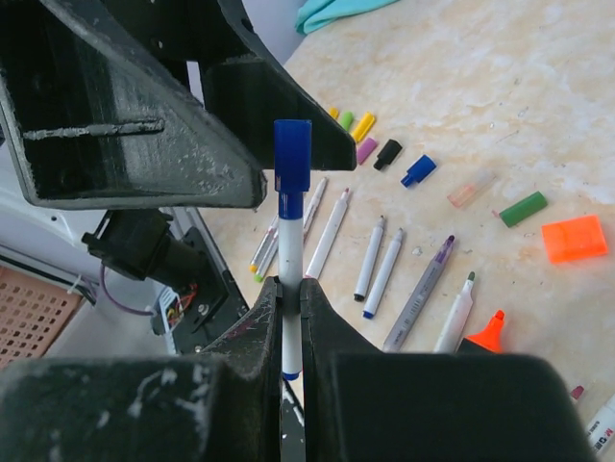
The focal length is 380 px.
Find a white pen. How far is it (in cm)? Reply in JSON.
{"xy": [361, 288], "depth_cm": 32.8}
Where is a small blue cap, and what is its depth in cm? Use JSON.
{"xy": [424, 166], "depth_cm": 34.5}
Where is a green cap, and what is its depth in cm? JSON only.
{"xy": [534, 202], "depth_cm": 26.4}
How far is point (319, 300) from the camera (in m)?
0.113
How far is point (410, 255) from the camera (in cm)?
32.0
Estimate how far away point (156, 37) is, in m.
0.154
